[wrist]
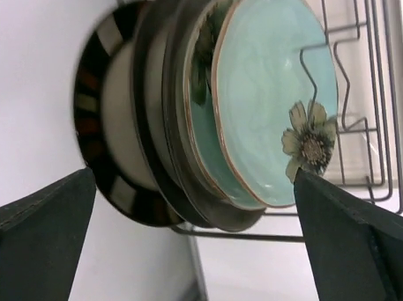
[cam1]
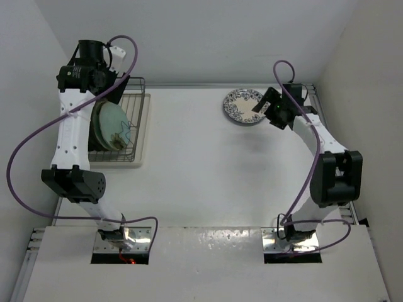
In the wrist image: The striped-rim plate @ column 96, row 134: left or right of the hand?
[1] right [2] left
[2] left
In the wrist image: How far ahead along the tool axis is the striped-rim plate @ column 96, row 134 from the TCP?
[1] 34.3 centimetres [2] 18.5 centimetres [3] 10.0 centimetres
[3] 10.0 centimetres
